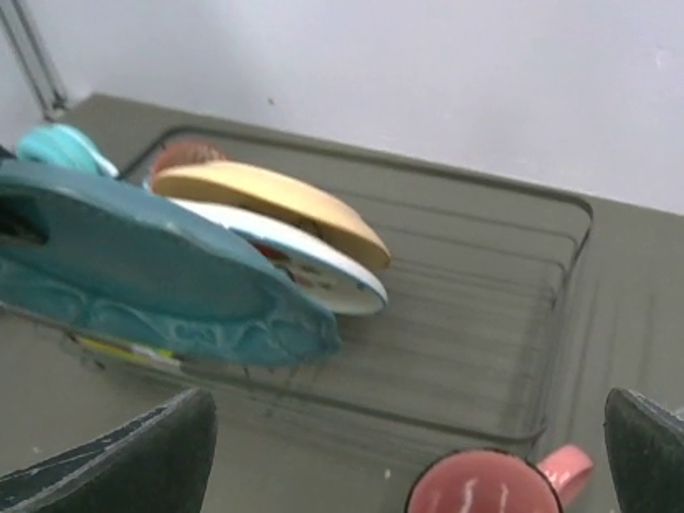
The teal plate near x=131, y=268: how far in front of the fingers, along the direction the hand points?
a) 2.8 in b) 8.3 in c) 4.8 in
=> c)
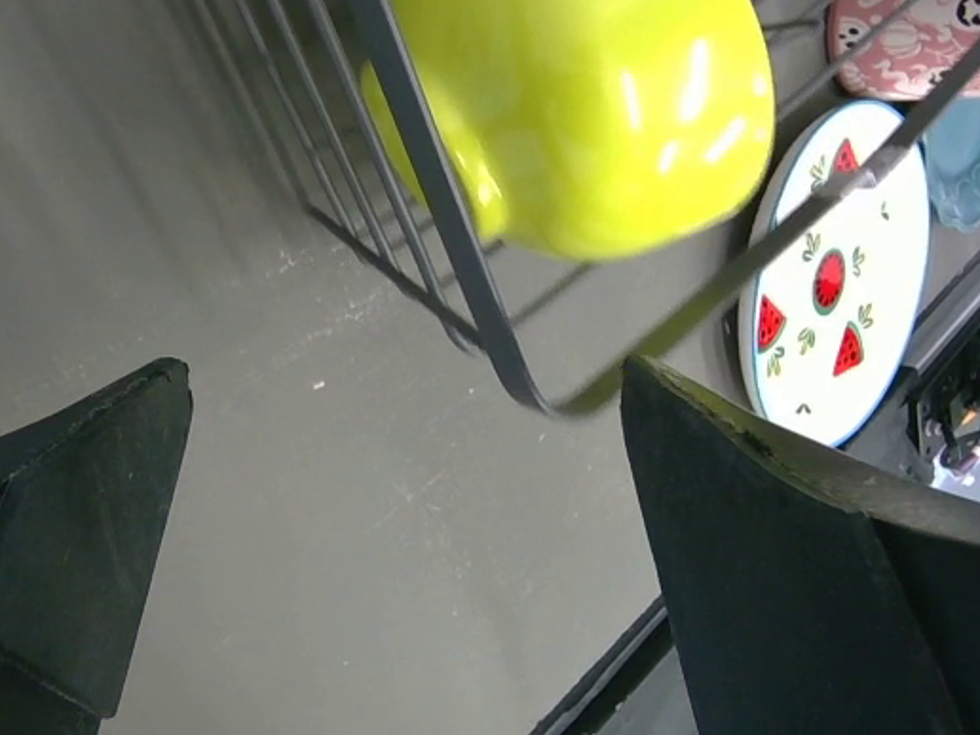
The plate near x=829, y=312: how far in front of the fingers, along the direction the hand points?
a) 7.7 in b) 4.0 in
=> a)
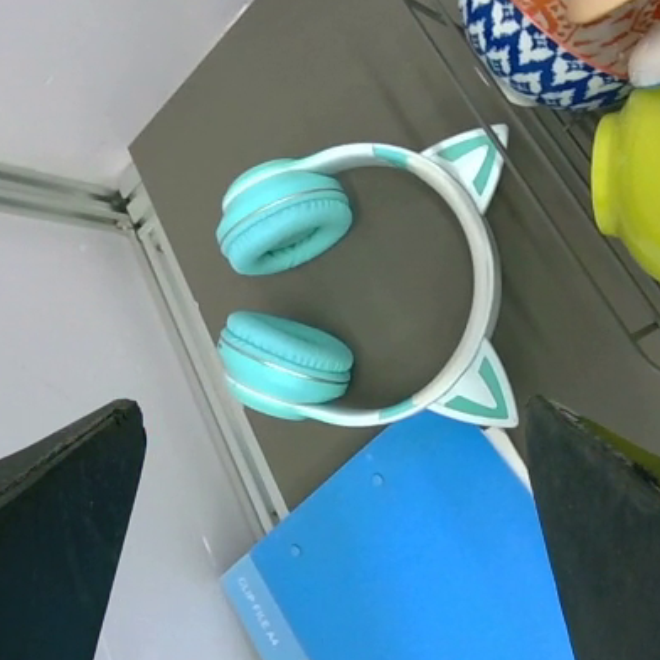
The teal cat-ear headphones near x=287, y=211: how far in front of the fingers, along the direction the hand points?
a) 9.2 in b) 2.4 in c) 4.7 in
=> a)
